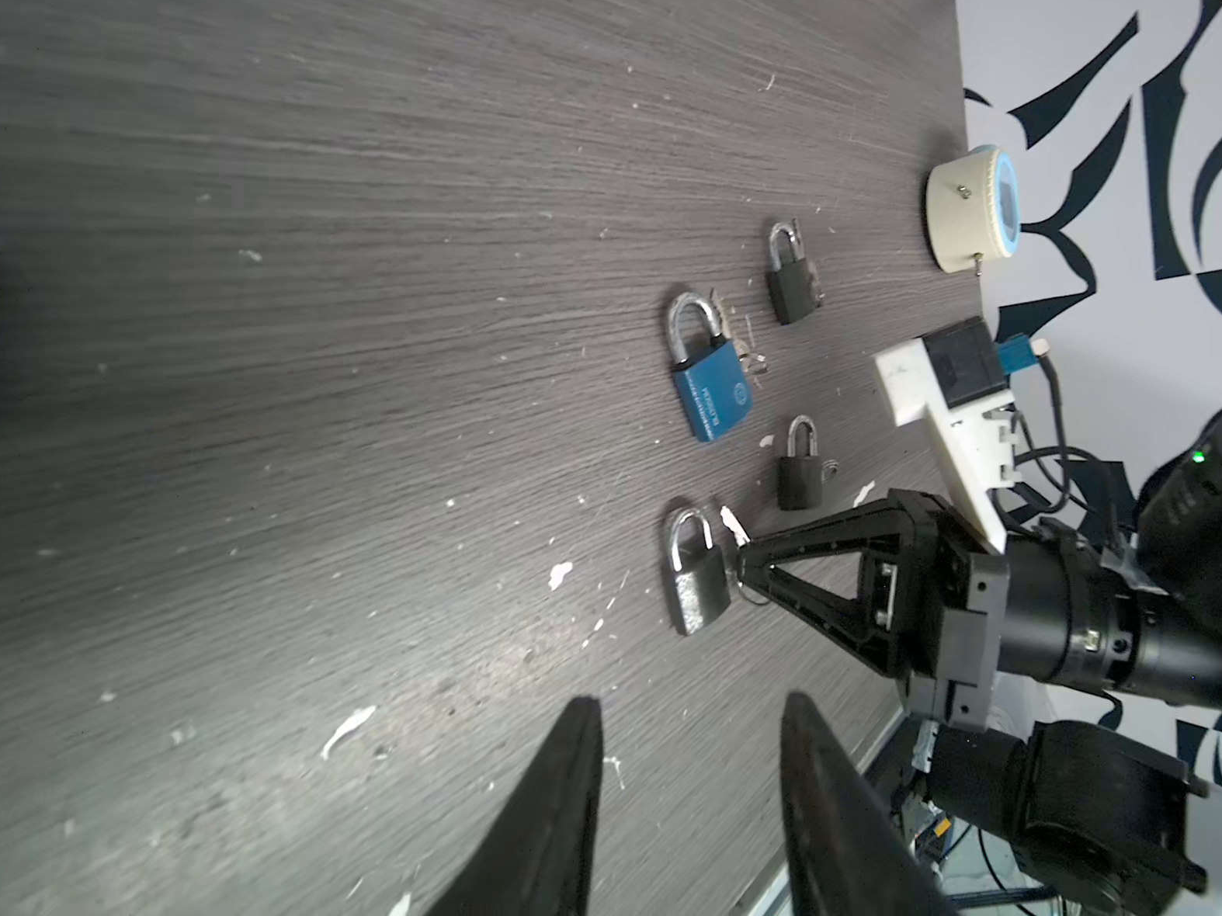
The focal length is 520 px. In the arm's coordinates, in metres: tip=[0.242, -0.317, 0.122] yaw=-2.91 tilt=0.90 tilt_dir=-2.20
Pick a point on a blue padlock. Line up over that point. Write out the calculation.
Blue padlock: pixel (709, 377)
Where the gripper would land: (450, 612)
Error right in the image ≈ 0.108 m
Error up in the image ≈ 0.083 m
Image right, in the arm's axes = (cos(yaw), sin(yaw)) = (cos(-2.91), sin(-2.91)) = (-0.973, -0.230)
Image up, in the arm's axes = (-sin(yaw), cos(yaw)) = (0.230, -0.973)
Move = error right × image right + error up × image up = 0.108 × (-0.973, -0.230) + 0.083 × (0.230, -0.973) = (-0.086, -0.106) m
Target = tip + move = (0.242, -0.317) + (-0.086, -0.106) = (0.156, -0.423) m
Length of the move = √((-0.086)² + (-0.106)²) = 0.136 m
Already lined up (within 0.02 m)? 0.136 ≥ 0.02, so no
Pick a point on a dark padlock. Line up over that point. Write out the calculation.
Dark padlock: pixel (798, 480)
Where the gripper would land: (450, 612)
Error right in the image ≈ 0.185 m
Error up in the image ≈ 0.038 m
Image right, in the arm's axes = (cos(yaw), sin(yaw)) = (cos(-2.91), sin(-2.91)) = (-0.973, -0.230)
Image up, in the arm's axes = (-sin(yaw), cos(yaw)) = (0.230, -0.973)
Move = error right × image right + error up × image up = 0.185 × (-0.973, -0.230) + 0.038 × (0.230, -0.973) = (-0.171, -0.080) m
Target = tip + move = (0.242, -0.317) + (-0.171, -0.080) = (0.071, -0.397) m
Length of the move = √((-0.171)² + (-0.080)²) = 0.189 m
Already lined up (within 0.02 m)? 0.189 ≥ 0.02, so no
